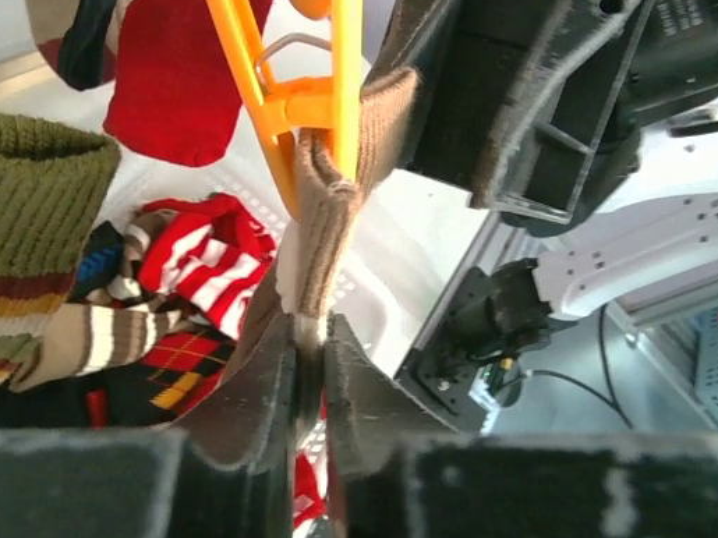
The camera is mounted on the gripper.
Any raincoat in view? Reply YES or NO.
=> NO.
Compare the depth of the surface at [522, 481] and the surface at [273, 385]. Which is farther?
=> The surface at [273, 385].
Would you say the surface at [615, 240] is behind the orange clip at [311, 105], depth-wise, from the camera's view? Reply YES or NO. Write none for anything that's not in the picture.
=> YES.
